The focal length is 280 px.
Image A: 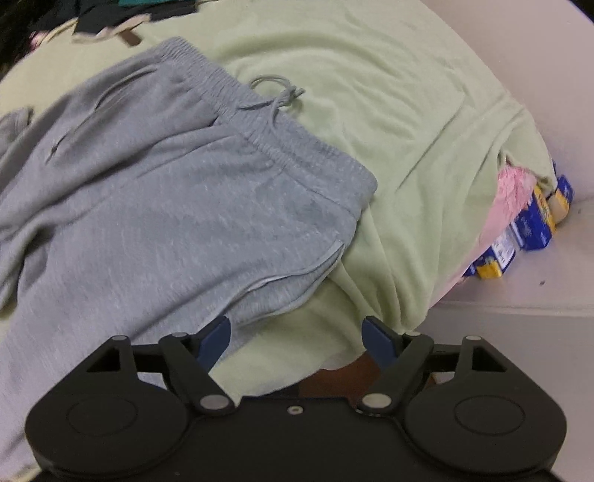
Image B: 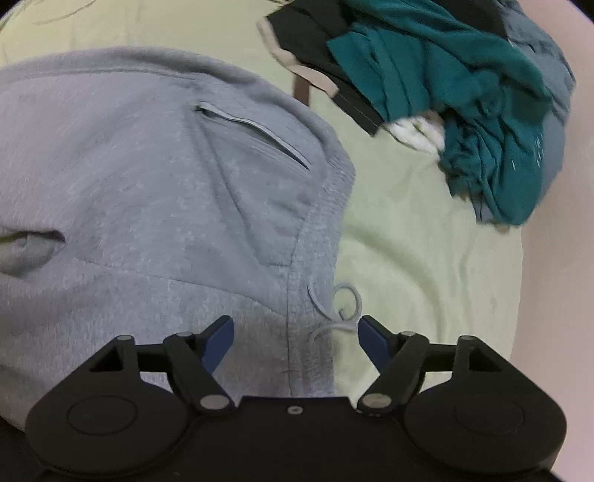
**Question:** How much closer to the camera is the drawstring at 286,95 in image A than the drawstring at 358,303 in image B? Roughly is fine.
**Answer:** 0.05 m

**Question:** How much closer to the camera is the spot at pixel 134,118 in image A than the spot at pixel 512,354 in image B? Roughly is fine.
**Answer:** 0.28 m

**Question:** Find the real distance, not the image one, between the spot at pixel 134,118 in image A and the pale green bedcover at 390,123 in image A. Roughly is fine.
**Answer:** 0.31 m

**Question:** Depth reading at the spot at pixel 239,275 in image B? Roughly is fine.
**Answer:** 0.27 m

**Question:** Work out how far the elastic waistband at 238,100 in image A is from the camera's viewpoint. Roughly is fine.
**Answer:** 0.27 m

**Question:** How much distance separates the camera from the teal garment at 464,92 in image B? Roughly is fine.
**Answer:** 0.33 m

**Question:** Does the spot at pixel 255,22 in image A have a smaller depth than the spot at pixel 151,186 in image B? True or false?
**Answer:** false

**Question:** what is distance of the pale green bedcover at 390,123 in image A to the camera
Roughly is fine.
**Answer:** 0.32 m

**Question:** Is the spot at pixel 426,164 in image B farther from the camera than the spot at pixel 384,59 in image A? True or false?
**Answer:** true

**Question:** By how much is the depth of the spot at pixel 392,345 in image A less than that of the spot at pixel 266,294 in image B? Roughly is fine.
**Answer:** 0.18 m

